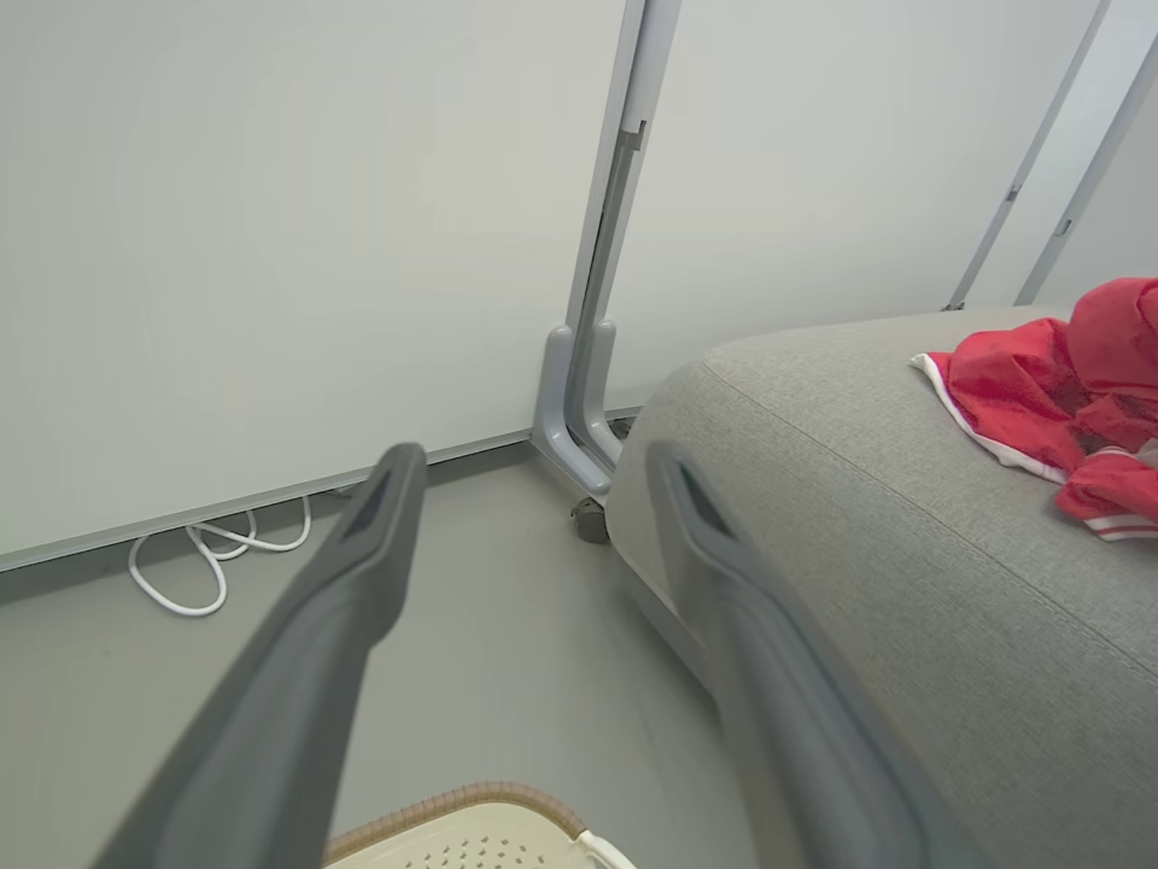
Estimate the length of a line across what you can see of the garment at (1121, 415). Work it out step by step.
Actual size ≈ 16.8 cm
Edge pixels: (1112, 540), (1131, 277)
Apparent size = sqrt((1131 - 1112)^2 + (540 - 277)^2) = 264 px
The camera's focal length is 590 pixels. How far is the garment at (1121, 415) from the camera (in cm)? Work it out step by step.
Distance = focal length * actual size / apparent size = 590 * 16.8 / 264 = 37.5 cm
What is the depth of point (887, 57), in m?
0.850
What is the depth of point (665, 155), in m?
0.748
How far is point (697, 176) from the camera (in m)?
0.794
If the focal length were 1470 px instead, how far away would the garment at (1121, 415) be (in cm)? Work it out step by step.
Distance = focal length * actual size / apparent size = 1470 * 16.8 / 264 = 93.5 cm
